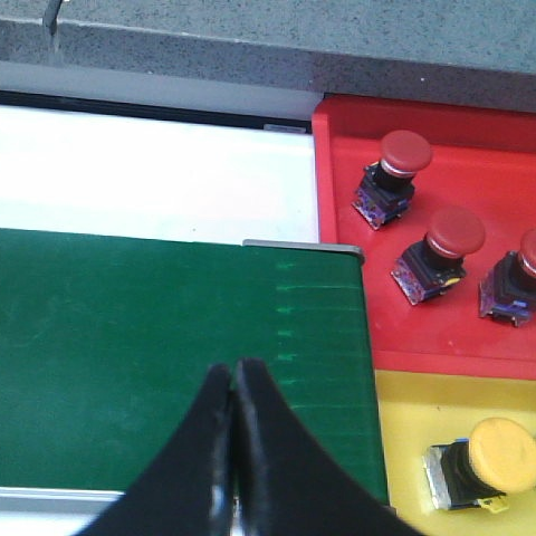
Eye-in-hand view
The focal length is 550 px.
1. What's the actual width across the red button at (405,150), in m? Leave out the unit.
0.035
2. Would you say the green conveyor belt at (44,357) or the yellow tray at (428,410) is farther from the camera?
yellow tray
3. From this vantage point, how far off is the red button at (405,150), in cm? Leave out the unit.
39.4
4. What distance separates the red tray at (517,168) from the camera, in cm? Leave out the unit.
50.1
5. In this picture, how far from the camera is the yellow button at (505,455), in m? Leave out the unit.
0.283
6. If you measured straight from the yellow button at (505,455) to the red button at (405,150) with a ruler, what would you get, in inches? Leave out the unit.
8.2
